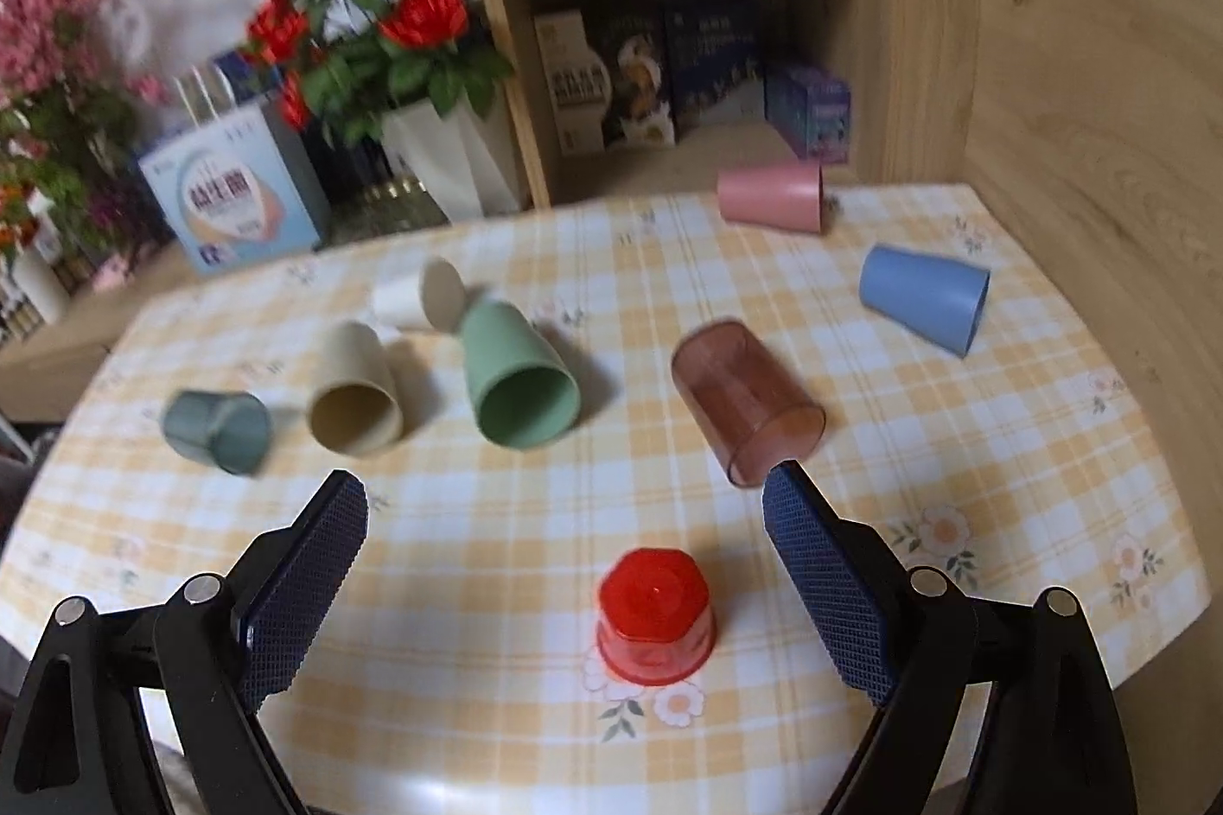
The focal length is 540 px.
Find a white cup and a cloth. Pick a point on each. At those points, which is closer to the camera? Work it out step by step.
White cup: at (422, 302), depth ≈ 44.0 cm
Cloth: at (455, 703), depth ≈ 24.1 cm
Compare the depths: 24.1 < 44.0
Answer: cloth
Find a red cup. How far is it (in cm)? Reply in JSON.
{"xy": [657, 633], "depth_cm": 19.9}
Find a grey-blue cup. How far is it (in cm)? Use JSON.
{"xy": [931, 294], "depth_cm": 33.8}
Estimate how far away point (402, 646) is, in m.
0.271
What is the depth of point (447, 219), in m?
0.705
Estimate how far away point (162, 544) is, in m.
0.344
